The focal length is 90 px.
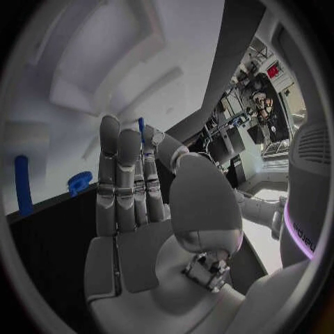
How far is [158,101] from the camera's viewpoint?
0.125m

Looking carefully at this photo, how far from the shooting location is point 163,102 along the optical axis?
0.133m

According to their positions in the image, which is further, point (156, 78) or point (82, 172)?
point (82, 172)

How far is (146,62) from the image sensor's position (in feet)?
0.204

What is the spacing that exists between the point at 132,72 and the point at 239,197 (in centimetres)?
52.5

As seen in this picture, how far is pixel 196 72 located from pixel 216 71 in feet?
0.195

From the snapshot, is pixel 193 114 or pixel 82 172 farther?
pixel 193 114

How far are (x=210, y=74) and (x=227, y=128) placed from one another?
4.583 feet

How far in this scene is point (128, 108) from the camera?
103 millimetres

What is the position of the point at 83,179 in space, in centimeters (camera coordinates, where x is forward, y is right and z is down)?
(16.5, -18.1, 2.3)

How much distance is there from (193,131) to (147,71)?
0.496 metres

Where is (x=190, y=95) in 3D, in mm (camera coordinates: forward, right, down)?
(149, 48, -105)

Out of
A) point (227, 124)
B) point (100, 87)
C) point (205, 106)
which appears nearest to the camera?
point (100, 87)

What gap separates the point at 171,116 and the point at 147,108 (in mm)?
79

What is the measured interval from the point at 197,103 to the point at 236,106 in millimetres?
3486

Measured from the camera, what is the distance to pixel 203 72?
105 millimetres

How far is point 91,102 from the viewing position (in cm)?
6.4

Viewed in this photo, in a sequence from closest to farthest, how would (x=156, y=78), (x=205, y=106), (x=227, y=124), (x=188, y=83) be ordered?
1. (x=156, y=78)
2. (x=188, y=83)
3. (x=205, y=106)
4. (x=227, y=124)

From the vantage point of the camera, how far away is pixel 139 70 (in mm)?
66

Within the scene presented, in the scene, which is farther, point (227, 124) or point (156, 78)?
point (227, 124)

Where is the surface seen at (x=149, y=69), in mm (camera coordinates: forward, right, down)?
(70, -14, -75)

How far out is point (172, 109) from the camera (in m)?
0.166

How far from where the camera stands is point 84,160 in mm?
136
